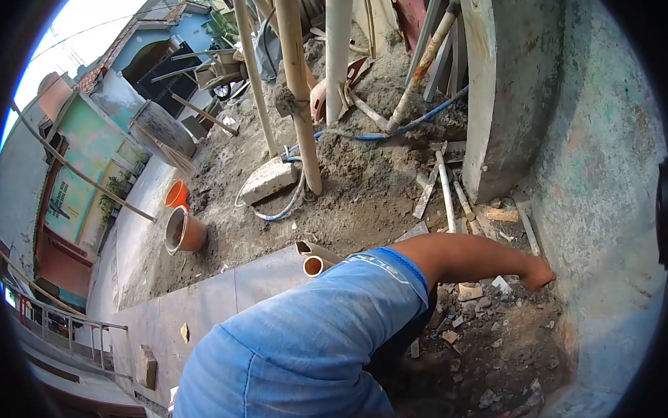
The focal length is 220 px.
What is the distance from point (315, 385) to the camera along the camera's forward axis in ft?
0.35

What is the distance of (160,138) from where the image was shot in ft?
6.20

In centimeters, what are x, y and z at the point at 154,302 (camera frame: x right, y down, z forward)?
(-131.4, 67.2, 111.7)

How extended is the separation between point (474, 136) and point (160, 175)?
14.875 feet

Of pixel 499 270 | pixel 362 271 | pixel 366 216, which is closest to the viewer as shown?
pixel 362 271

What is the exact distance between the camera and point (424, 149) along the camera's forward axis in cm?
84.8

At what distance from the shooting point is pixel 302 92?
57.4 cm

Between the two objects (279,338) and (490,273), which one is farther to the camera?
(490,273)

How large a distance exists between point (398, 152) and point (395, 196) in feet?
0.59

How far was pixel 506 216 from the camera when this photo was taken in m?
0.63

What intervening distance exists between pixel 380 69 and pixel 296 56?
2.149ft

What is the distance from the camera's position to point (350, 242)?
87.3 cm

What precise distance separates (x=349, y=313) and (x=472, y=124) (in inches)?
24.10

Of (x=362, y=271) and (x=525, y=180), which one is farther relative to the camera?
(x=525, y=180)

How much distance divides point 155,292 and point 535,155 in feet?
7.46

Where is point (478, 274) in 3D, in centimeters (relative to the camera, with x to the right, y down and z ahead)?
(20.8, 9.2, 26.0)

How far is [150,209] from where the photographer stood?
235.5 centimetres

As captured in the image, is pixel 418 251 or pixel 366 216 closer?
pixel 418 251

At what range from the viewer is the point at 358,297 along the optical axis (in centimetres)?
16.7

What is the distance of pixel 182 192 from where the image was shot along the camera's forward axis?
154.7cm

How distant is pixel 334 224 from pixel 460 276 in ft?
2.29

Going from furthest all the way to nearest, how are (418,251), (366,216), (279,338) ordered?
(366,216) > (418,251) > (279,338)

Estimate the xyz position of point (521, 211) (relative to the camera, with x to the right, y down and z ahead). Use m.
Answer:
(0.661, 0.003, 0.574)
